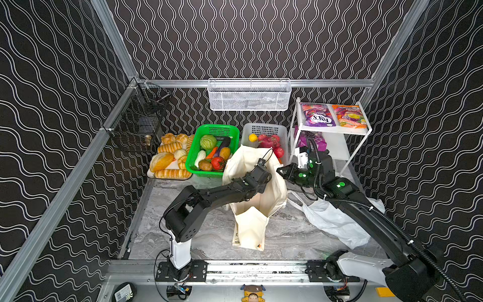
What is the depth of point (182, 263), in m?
0.625
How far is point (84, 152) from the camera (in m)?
0.643
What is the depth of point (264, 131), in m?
1.193
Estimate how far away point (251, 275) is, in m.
0.753
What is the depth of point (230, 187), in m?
0.618
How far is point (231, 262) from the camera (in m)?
0.788
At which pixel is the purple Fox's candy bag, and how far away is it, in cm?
(315, 114), 80.6 cm
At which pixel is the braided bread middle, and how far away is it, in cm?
(168, 147), 112.6 cm
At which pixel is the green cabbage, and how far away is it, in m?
(207, 142), 1.100 m
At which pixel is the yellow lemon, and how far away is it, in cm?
(253, 138), 118.2 cm
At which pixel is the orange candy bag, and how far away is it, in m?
(349, 116), 0.811 m
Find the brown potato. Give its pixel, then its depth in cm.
(204, 165), 100.5 cm
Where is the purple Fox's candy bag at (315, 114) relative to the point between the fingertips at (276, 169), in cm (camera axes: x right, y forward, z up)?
17.5, 4.8, 23.3
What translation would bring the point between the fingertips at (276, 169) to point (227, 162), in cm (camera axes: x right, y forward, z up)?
-19.8, 0.7, 2.9
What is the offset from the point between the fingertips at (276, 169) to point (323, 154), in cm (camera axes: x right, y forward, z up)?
11.2, -18.0, 5.6
